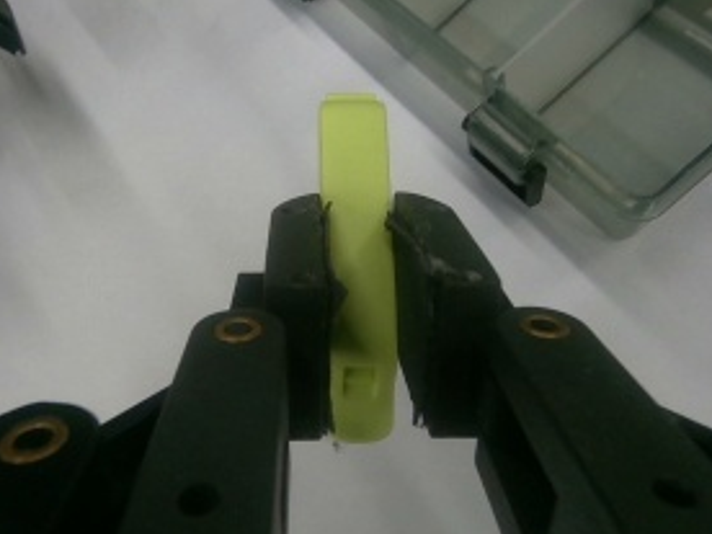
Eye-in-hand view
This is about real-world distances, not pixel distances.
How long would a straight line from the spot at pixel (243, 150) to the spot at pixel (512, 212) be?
0.100 metres
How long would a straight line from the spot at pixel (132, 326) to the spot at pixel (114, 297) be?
0.015 metres
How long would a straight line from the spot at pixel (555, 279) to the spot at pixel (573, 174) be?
0.039 metres
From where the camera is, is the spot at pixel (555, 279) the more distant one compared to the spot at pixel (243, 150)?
no
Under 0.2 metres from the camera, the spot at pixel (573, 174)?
yes
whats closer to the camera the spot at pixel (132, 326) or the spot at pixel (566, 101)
the spot at pixel (566, 101)
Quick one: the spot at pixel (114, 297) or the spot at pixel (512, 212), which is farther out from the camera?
the spot at pixel (114, 297)
